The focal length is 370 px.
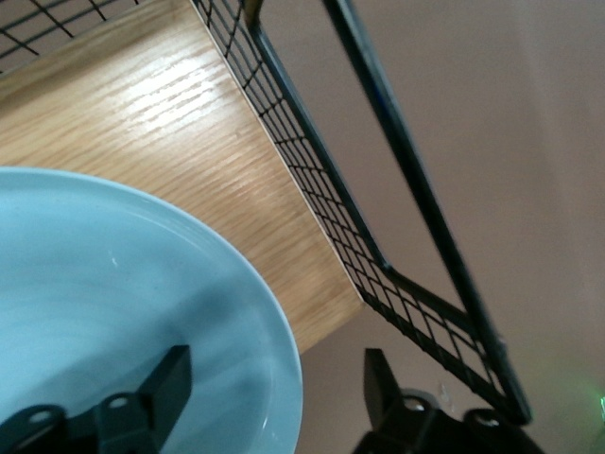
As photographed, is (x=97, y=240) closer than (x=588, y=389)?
Yes

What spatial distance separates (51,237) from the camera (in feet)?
0.39

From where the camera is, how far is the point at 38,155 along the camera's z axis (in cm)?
12.9

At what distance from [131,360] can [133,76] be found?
0.352 ft

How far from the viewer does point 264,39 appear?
4.11 inches

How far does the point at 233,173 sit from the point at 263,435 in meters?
0.10

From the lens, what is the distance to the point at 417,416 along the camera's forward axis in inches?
4.08

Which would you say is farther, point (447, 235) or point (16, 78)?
point (16, 78)

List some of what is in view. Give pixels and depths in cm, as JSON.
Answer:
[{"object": "plate", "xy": [113, 284], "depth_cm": 13.1}]

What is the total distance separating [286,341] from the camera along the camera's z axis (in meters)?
0.14

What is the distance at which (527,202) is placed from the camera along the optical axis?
391 mm

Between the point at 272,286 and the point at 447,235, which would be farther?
the point at 272,286

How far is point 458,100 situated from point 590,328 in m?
0.34

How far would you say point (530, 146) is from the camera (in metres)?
0.38

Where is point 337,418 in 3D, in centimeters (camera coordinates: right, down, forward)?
(3.3, 19.5, 37.4)

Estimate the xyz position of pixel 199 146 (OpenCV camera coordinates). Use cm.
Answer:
(-4.1, -3.2, 14.3)

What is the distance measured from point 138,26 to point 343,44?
0.337 feet

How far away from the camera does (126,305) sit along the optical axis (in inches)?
5.29
